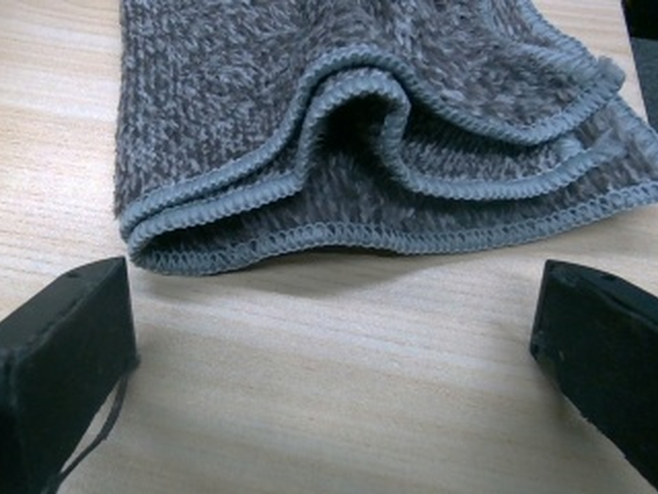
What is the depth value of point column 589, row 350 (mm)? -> 76 mm
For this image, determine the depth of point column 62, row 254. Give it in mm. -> 105 mm
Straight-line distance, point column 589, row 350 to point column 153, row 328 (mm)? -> 85 mm
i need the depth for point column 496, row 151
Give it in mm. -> 107 mm
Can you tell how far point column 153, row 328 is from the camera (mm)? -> 98 mm
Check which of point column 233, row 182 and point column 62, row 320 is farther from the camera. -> Point column 233, row 182
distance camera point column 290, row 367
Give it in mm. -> 96 mm
